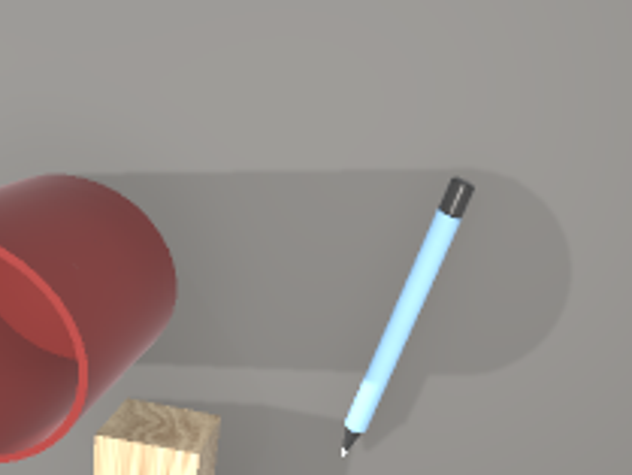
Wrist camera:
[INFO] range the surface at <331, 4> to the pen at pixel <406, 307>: 119 mm
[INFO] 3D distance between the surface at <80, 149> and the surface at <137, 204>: 29 mm
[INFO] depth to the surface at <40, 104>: 287 mm
